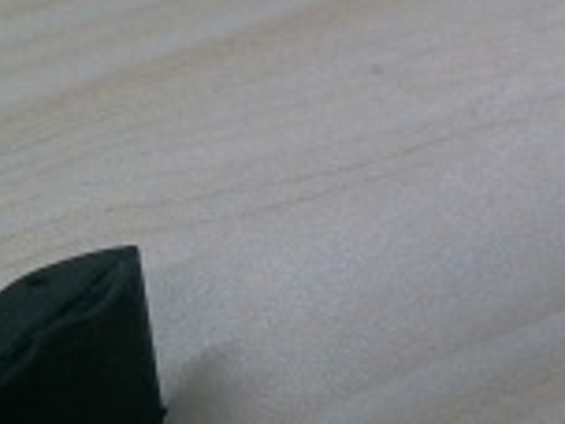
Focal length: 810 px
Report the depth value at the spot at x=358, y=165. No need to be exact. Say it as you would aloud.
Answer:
One hundred thirteen millimetres.
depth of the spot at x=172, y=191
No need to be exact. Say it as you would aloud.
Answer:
One hundred seventeen millimetres.
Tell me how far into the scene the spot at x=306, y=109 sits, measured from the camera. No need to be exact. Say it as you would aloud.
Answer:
One hundred nineteen millimetres.
